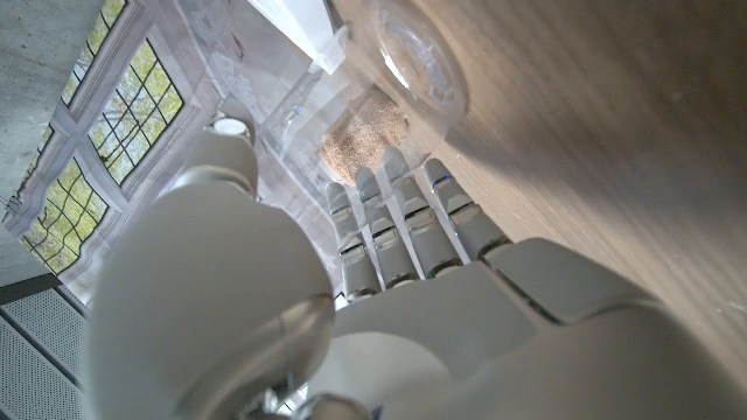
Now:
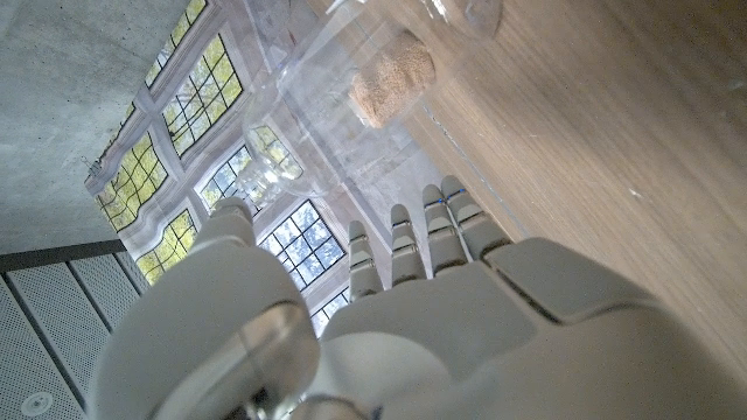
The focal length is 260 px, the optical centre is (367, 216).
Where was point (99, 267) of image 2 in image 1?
[38, 305]
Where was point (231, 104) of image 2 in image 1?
[172, 120]
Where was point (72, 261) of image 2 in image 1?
[4, 305]
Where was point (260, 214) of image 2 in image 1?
hidden
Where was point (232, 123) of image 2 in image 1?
[176, 141]
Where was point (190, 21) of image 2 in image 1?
[109, 24]
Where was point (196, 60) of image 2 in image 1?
[122, 70]
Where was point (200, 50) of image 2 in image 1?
[126, 59]
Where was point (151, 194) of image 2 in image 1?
[92, 229]
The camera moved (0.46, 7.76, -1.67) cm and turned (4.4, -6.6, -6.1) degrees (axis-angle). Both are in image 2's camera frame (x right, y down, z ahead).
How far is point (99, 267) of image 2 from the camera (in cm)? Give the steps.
Match in image 1: (38, 305)
Lens distortion: small, but non-square pixels can throw off triangulation
Estimated depth ≈ 135.7 cm
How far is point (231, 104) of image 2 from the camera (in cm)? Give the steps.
Match in image 1: (172, 120)
Lens distortion: small, but non-square pixels can throw off triangulation
Estimated depth ≈ 72.6 cm
